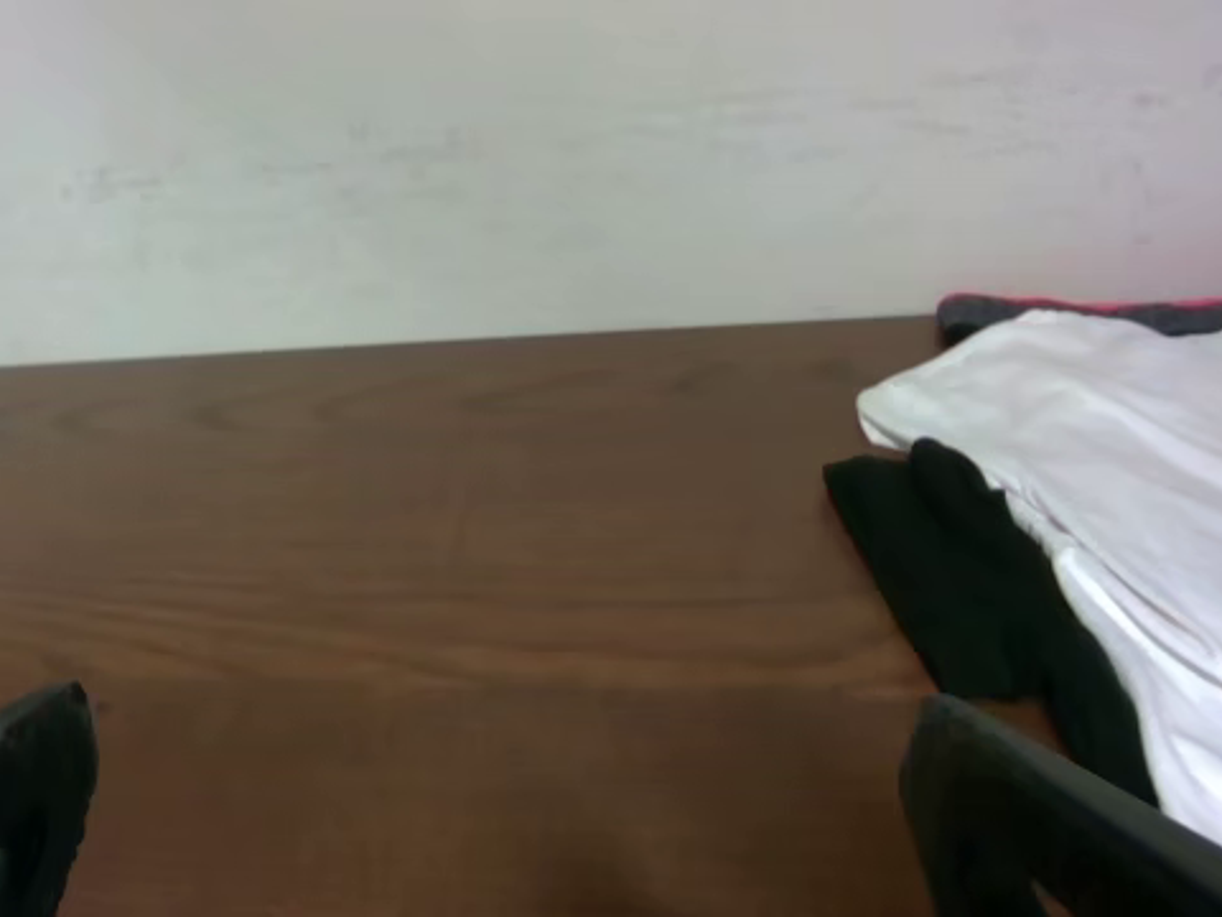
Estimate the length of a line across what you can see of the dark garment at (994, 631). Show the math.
True size: about 5.8 cm
Opposite edges: (927, 672), (1061, 592)
Size in the image = sqrt((1061 - 927)^2 + (672 - 592)^2) = 156 px
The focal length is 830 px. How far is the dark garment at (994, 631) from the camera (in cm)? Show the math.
Depth = focal length * true size / size in the image = 830 * 5.8 / 156 = 30.9 cm
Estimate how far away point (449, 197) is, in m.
0.571
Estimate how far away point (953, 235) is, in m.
0.530
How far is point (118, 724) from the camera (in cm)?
33.4
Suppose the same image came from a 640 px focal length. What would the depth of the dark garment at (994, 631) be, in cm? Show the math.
Depth = focal length * true size / size in the image = 640 * 5.8 / 156 = 23.8 cm
